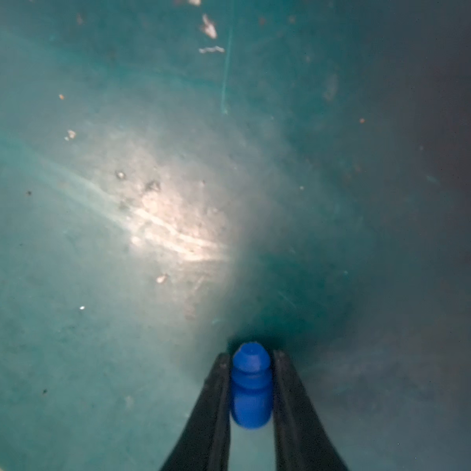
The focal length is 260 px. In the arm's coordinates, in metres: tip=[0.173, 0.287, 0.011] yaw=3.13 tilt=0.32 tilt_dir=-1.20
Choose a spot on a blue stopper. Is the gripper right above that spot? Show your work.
Blue stopper: pixel (251, 362)
Where the gripper would land: (247, 371)
Error right in the image ≈ 0.003 m
Error up in the image ≈ 0.010 m
Image right, in the arm's axes = (cos(yaw), sin(yaw)) = (cos(3.13), sin(3.13)) = (-1.000, 0.012)
Image up, in the arm's axes = (-sin(yaw), cos(yaw)) = (-0.012, -1.000)
Move = error right × image right + error up × image up = 0.003 × (-1.000, 0.012) + 0.010 × (-0.012, -1.000) = (-0.003, -0.010) m
New position = tip + move = (0.173, 0.287) + (-0.003, -0.010) = (0.170, 0.277) m
Length of the move = √((-0.003)² + (-0.010)²) = 0.010 m
Lined up (within 0.02 m)? 0.010 < 0.02, so yes
